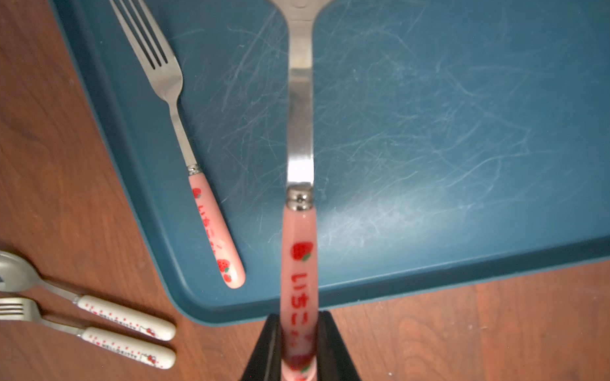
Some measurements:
camera range to the white-handled spoon near 92,305 - 19cm
the blue tray near 433,128 z-depth - 14cm
3D dist the blue tray near 433,128 to the point at 78,198 - 26cm
the matching pink-handled fork near 181,128 depth (from camera) - 15cm
